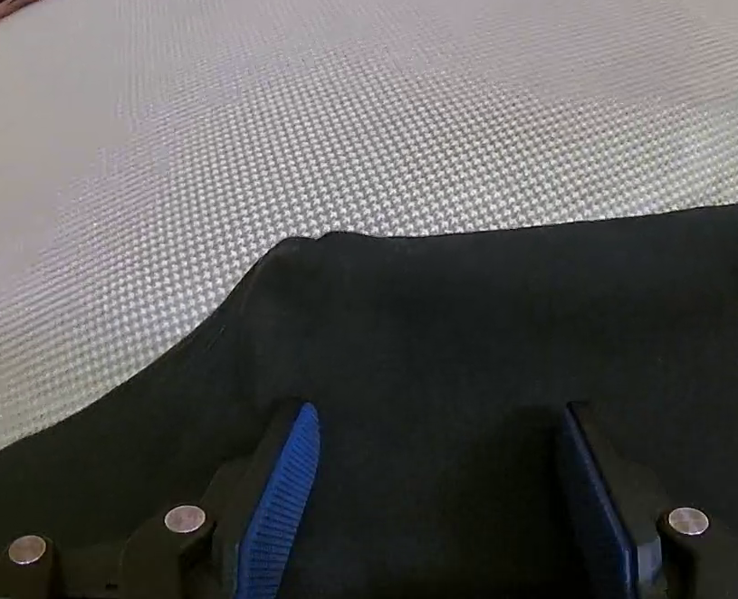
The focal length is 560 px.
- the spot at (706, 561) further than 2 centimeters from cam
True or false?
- true
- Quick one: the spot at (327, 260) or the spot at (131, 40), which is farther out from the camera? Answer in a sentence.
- Checking the spot at (131, 40) against the spot at (327, 260), the farther from the camera turns out to be the spot at (131, 40).
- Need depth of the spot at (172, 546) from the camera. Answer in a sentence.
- From where the picture was taken, the spot at (172, 546) is about 7.2 centimeters away.
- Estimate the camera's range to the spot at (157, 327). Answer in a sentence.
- The estimated depth of the spot at (157, 327) from the camera is 15.7 centimeters.
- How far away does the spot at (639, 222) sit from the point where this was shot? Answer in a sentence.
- The image puts the spot at (639, 222) at a depth of 14.8 centimeters.
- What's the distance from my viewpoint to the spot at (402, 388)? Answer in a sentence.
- From the viewpoint of this photo, the spot at (402, 388) is 13.1 centimeters away.
